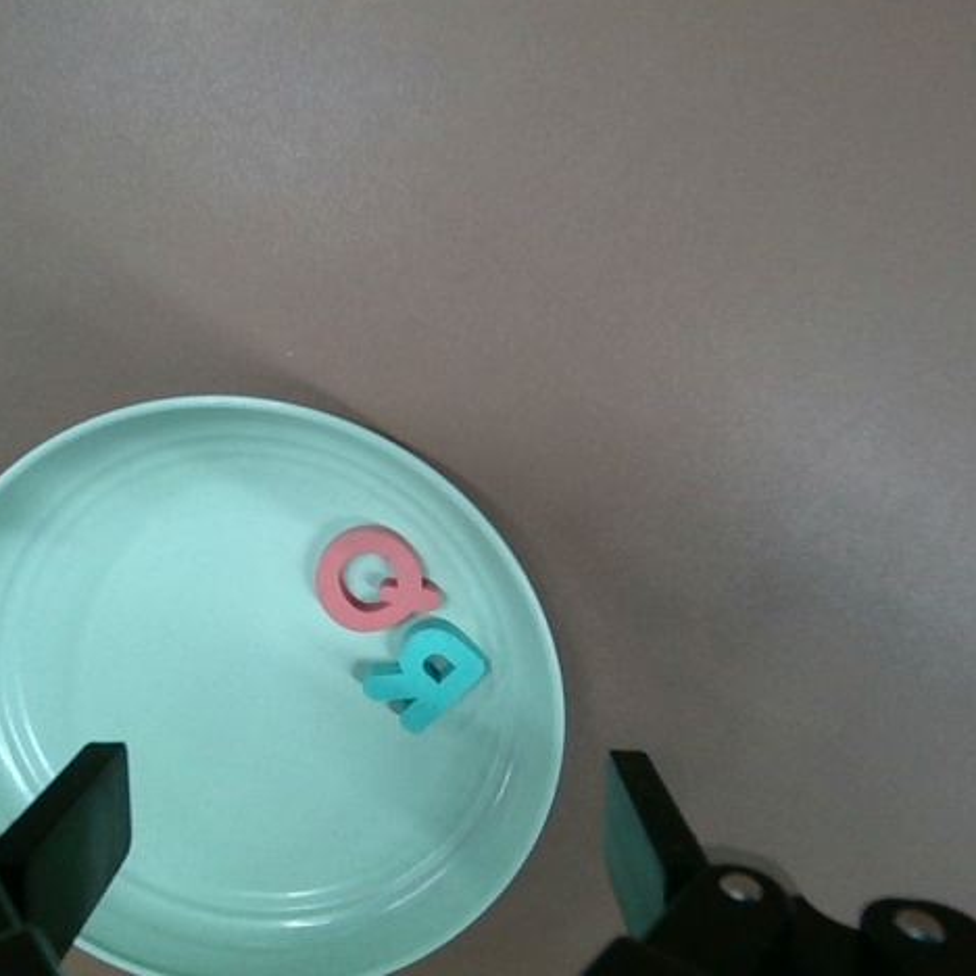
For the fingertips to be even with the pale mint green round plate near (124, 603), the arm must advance 3.9 in.
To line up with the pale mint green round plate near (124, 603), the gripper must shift left.
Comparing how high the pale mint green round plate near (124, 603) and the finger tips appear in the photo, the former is higher.
